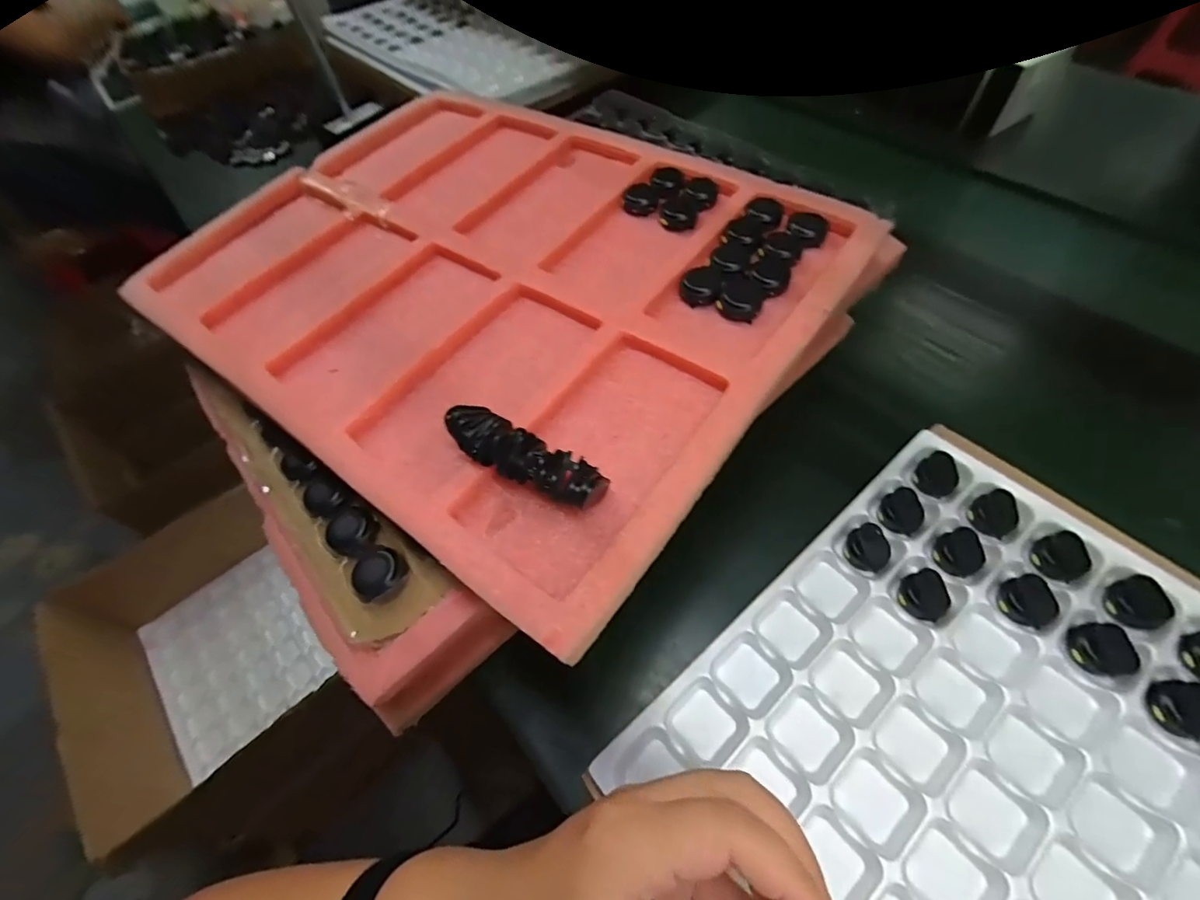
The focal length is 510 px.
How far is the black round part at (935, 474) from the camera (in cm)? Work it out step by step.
Edges: (935, 450), (935, 498)
Actual size ≈ 3.6 cm
Size in the image = 498 − 450 = 48 px
Distance from the camera = focal length × actual size / size in the image = 510 × 3.6 / 48 = 38.2 cm
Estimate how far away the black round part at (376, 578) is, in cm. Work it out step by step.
Edges: (350, 574), (408, 573)
Actual size ≈ 3.3 cm
Size in the image = √((408 − 350)² + (574 − 573)²) = 58 px
Distance from the camera = focal length × actual size / size in the image = 510 × 3.3 / 58 = 29.0 cm
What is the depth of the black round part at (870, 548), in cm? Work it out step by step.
Edges: (868, 522), (869, 572)
Actual size ≈ 3.6 cm
Size in the image = √((869 − 868)² + (572 − 522)²) = 50 px
Distance from the camera = focal length × actual size / size in the image = 510 × 3.6 / 50 = 36.7 cm
